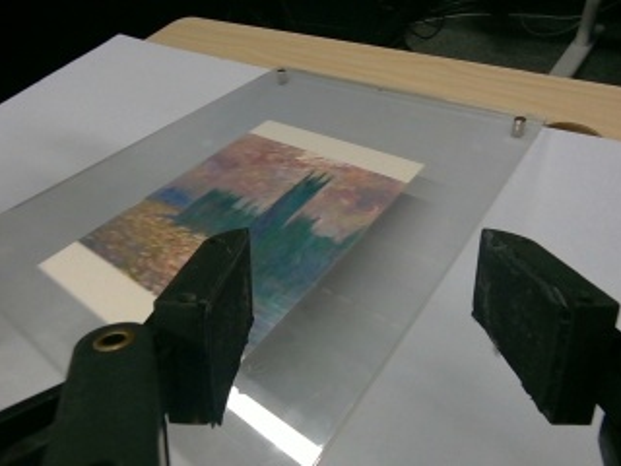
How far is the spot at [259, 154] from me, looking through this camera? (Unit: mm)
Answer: The spot at [259, 154] sits about 286 mm away.
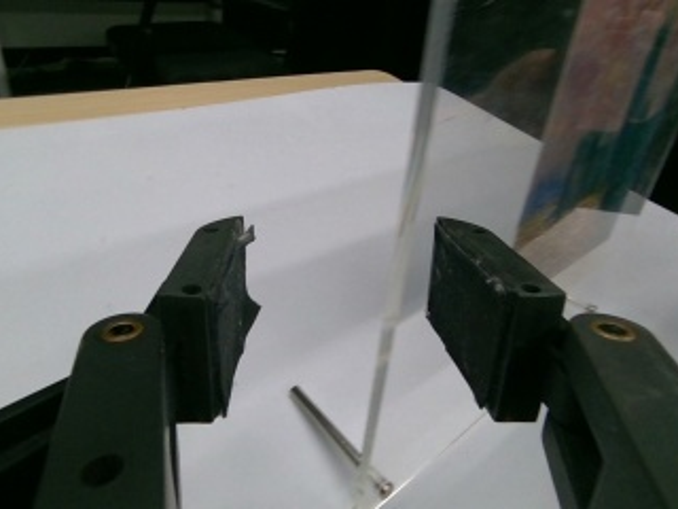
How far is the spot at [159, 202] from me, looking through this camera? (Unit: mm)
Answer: The spot at [159, 202] sits about 343 mm away.
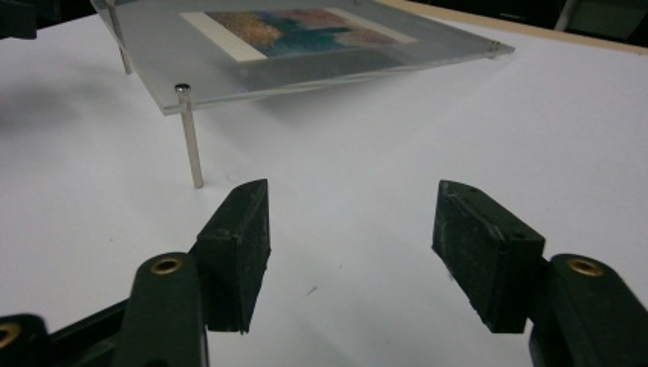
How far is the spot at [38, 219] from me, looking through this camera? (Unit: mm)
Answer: The spot at [38, 219] sits about 204 mm away.
